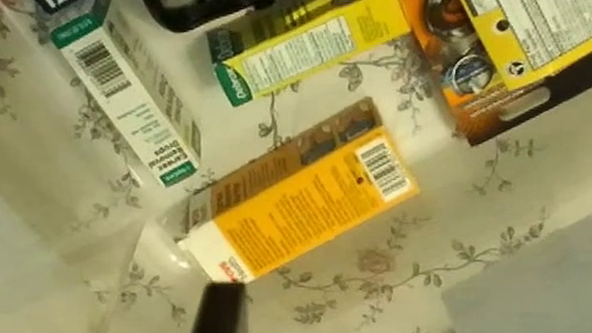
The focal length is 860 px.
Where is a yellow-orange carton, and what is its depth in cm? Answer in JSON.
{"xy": [317, 201], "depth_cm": 49.9}
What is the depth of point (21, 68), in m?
0.474
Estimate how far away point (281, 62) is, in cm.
45.0
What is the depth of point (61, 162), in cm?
50.4
